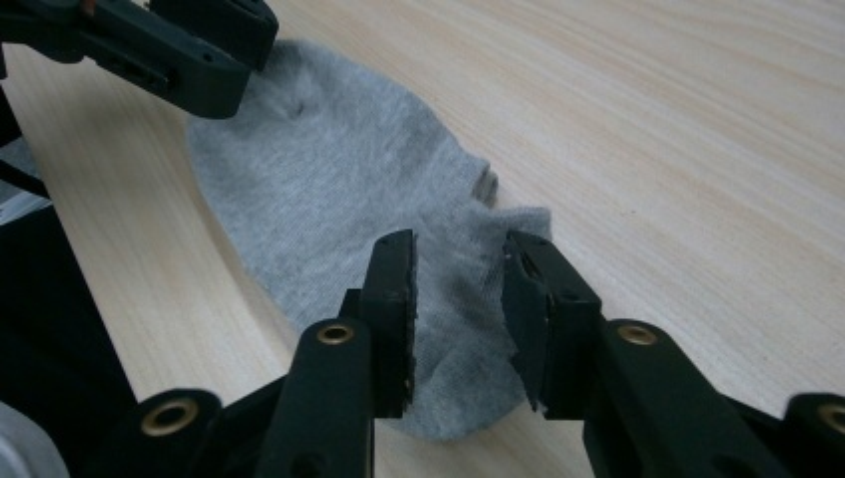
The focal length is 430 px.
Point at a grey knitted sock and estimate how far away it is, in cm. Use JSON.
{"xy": [335, 166], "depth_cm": 16.7}
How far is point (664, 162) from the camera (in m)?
0.154
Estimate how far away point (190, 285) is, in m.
0.159
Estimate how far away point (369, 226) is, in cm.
14.7
